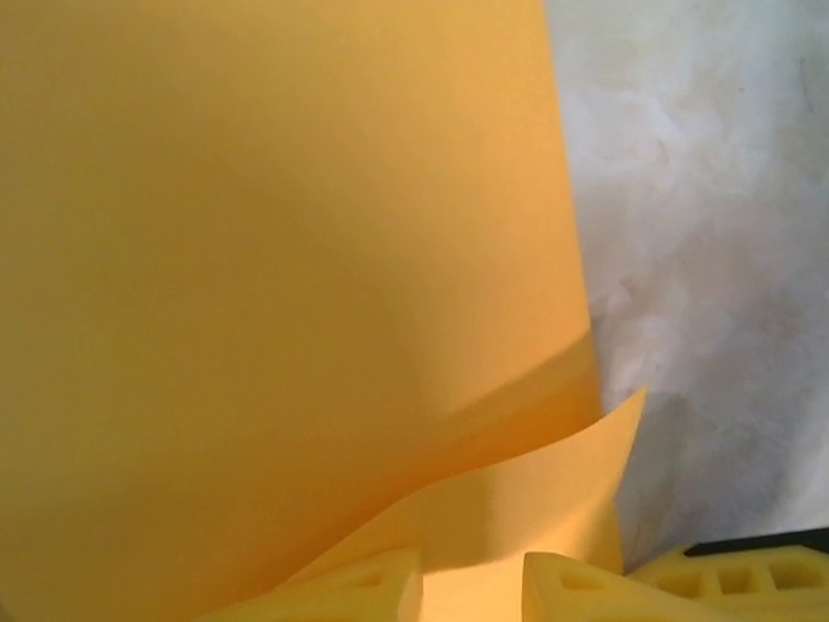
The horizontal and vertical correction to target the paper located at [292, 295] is 2.4 centimeters left and 4.6 centimeters up.
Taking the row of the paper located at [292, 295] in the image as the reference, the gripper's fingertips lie below it.
